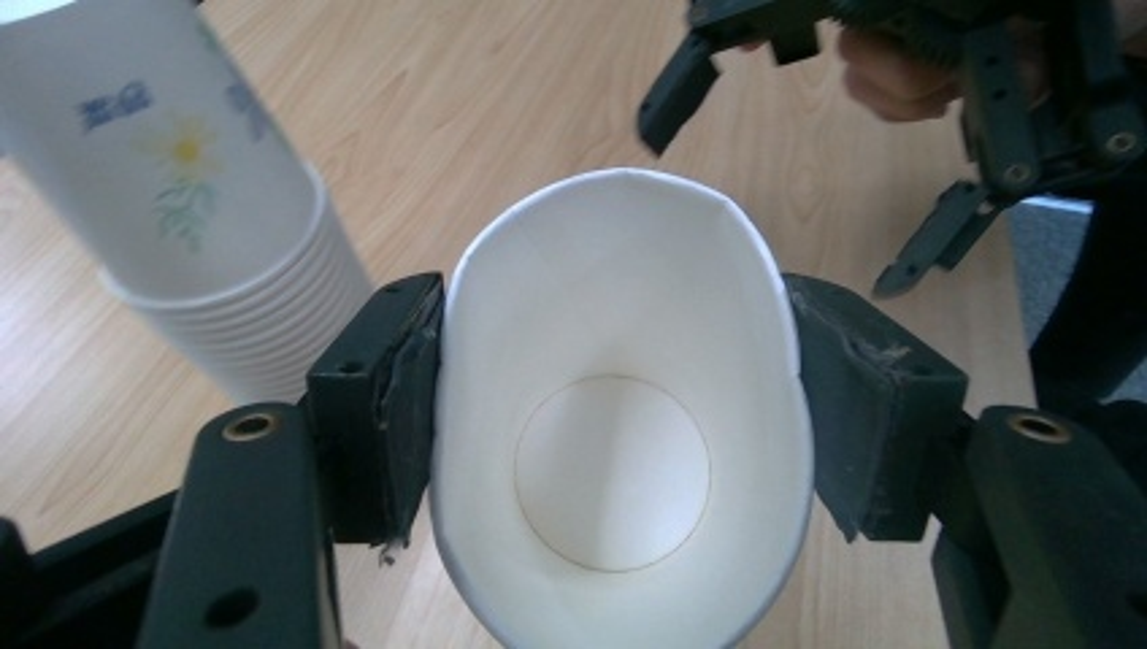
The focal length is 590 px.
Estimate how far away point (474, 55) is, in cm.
42.4
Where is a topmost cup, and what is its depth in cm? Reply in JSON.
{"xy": [144, 141], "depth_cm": 14.1}
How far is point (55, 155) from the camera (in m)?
0.14
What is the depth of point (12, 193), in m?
0.36
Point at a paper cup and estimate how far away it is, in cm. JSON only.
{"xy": [623, 479], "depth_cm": 11.6}
